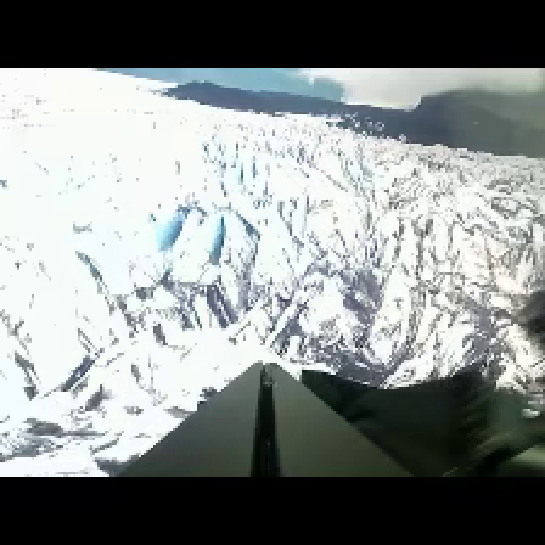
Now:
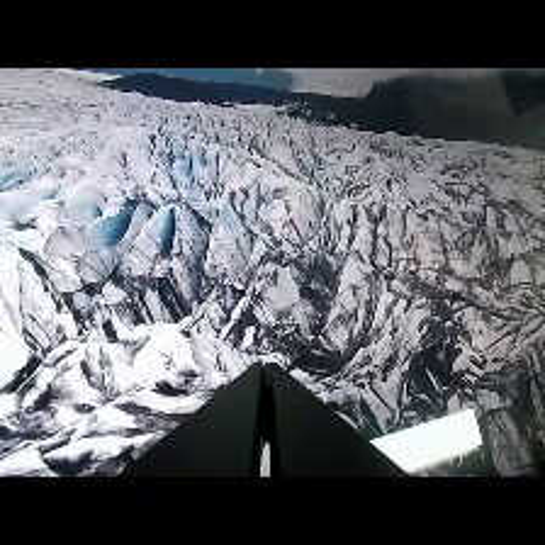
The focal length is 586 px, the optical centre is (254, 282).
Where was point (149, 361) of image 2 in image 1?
[196, 366]
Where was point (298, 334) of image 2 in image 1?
[341, 345]
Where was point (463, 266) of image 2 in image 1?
[509, 283]
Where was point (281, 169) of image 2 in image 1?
[329, 179]
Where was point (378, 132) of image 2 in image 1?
[426, 144]
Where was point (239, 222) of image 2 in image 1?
[287, 232]
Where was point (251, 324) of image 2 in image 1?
[296, 334]
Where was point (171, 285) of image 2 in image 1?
[220, 293]
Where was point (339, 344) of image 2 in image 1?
[382, 356]
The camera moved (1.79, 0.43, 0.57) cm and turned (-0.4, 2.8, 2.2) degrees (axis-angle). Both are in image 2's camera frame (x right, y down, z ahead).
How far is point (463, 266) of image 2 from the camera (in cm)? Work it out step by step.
Same point in image 1: (509, 283)
Lens distortion: small
Corrected for the turn = (509, 283) rotated by (0.4, -2.8, -2.2) degrees = (475, 270)
Shift in x = 475 - 463 = 12 px
Pixels from centre = 475 - 254 = 221 px
Depth = (focal length * move right - pixels from centre * move ahead) / shift = (586 * 1.79 - 221 * 0.57) / 12 = (1048.94 - 125.97) / 12 = 922.97 / 12 = 76.9 cm
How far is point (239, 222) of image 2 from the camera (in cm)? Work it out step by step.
Same point in image 1: (287, 232)
Lens distortion: small
Corrected for the turn = (287, 232) rotated by (0.4, -2.8, -2.2) degrees = (256, 227)
Shift in x = 256 - 239 = 17 px
Pixels from centre = 256 - 254 = 2 px
Depth = (focal length * move right - pixels from centre * move ahead) / shift = (586 * 1.79 - 2 * 0.57) / 17 = (1048.94 - 1.14) / 17 = 1047.8 / 17 = 61.6 cm
